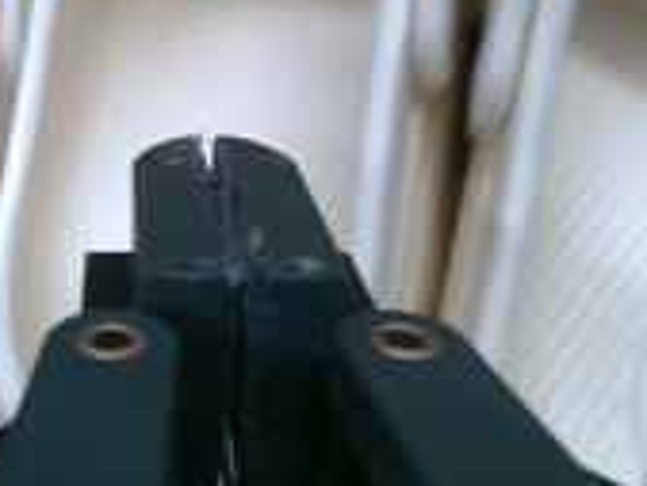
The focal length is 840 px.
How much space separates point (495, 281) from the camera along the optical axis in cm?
18.3

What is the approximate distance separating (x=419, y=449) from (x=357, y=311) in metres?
0.023

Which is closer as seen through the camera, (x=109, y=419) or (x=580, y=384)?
(x=109, y=419)

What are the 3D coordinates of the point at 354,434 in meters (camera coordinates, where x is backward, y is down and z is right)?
(-0.072, 0.016, 0.002)

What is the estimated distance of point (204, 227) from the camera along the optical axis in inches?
3.41

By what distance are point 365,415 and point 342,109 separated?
0.146m

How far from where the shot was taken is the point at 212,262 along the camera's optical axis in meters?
0.080

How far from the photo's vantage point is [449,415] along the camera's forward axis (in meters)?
0.068

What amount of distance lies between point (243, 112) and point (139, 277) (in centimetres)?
13.7

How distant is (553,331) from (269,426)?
122 mm

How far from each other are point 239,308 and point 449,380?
2.0cm

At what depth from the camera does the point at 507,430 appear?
67 millimetres

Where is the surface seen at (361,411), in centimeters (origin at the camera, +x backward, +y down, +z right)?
(-7.0, 1.3, 0.3)

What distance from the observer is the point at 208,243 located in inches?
3.27

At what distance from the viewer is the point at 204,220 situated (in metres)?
0.088

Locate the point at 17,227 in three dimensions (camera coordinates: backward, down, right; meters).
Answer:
(-0.202, -0.003, -0.077)

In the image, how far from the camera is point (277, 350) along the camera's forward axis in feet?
0.262

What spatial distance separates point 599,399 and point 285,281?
12.4 cm

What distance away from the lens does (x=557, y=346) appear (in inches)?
7.49

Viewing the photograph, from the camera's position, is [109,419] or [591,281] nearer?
[109,419]
